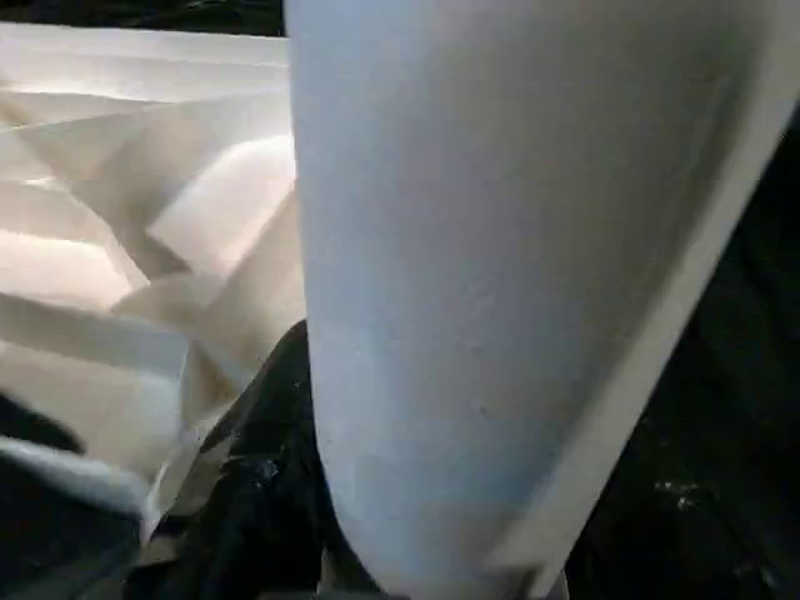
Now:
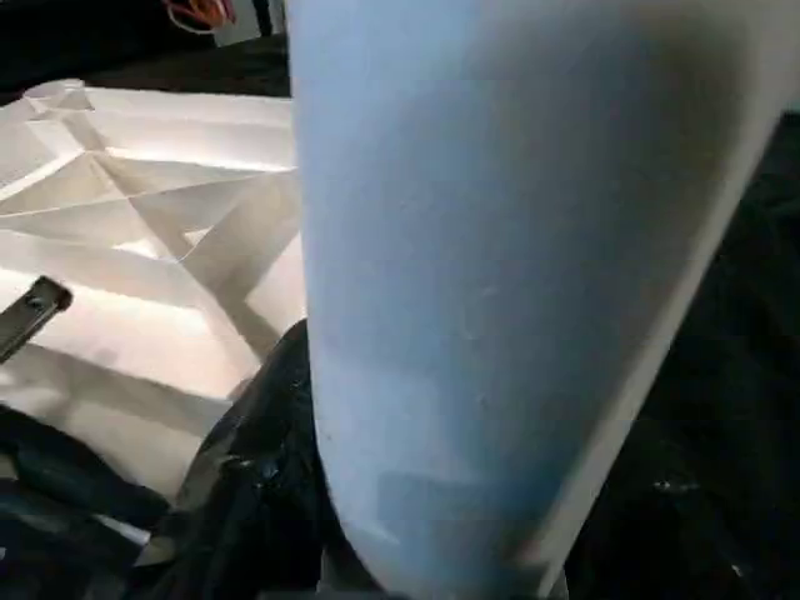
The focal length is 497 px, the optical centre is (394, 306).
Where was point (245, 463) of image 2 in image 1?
on the gripper
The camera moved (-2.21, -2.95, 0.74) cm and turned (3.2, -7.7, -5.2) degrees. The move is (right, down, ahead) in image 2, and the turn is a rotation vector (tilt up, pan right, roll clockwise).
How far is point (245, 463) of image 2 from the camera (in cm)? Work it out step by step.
Same point in image 1: it moves with the camera, so can't triangulate
Estimated depth: about 6.3 cm
